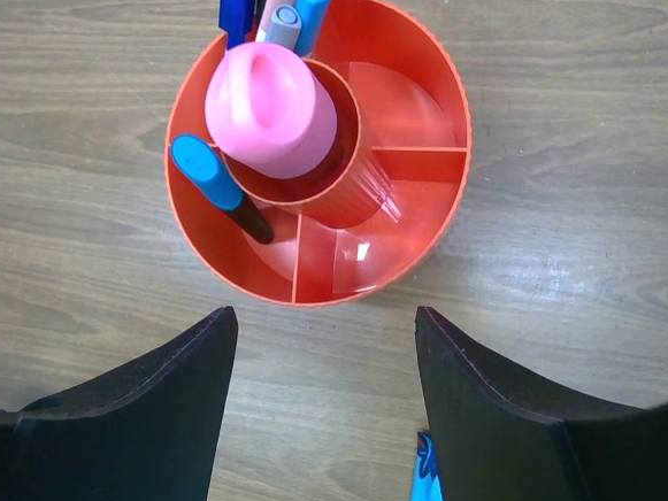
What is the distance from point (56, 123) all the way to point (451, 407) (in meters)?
0.390

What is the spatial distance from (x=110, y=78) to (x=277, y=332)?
0.781 ft

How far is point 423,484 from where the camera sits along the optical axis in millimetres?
272

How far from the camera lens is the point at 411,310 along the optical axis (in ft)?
0.949

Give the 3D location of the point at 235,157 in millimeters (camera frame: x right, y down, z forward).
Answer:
(-35, -33, 161)

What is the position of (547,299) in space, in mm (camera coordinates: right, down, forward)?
(129, 30, 269)

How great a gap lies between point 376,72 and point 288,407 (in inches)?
8.80

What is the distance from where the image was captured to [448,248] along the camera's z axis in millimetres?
285

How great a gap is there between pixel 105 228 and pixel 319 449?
230mm

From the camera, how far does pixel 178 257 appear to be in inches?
13.09

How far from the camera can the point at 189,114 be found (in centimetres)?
23.7

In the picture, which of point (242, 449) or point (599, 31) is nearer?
point (599, 31)

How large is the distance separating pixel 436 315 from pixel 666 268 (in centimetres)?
20.2

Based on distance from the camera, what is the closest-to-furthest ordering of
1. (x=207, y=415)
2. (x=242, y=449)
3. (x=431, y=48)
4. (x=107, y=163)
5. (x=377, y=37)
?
(x=207, y=415) < (x=431, y=48) < (x=377, y=37) < (x=242, y=449) < (x=107, y=163)

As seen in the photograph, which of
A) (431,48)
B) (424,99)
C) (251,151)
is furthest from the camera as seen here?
(424,99)

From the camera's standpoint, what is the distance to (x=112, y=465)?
69mm

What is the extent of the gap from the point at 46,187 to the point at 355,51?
0.273m

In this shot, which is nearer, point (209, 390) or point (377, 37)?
point (209, 390)

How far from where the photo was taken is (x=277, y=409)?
30.8cm

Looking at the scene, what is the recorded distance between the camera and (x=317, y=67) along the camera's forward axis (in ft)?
0.606

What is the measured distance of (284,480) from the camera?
30.4cm

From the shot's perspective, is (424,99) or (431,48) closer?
(431,48)

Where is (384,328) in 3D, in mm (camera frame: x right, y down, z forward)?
(33, 51, 293)
